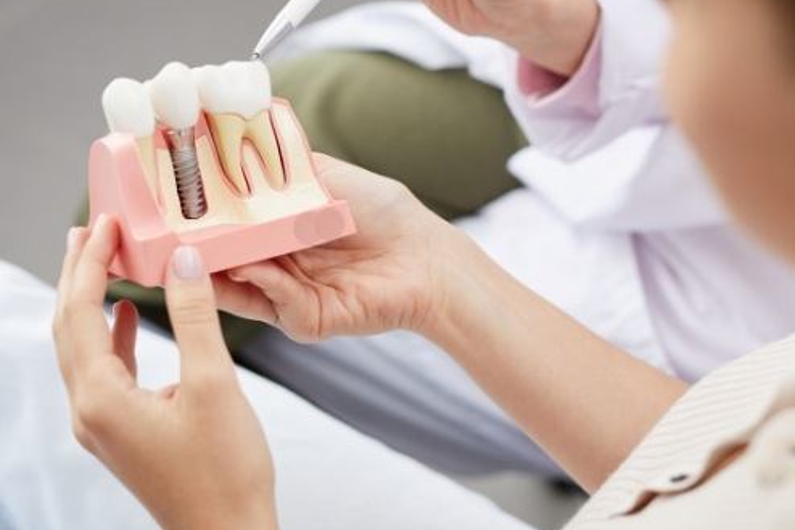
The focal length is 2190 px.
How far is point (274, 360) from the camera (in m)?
1.10
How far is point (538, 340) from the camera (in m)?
0.87
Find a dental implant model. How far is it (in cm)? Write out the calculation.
Position in the image: (208, 171)
Opposite edges: (95, 142), (350, 213)
Apparent span = √((350 - 95)² + (213 - 142)²) = 265 px
Real span ≈ 9.9 cm
Distance = focal length × real span / apparent span = 2190 × 9.9 / 265 = 81.8 cm
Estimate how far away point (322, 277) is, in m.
0.85
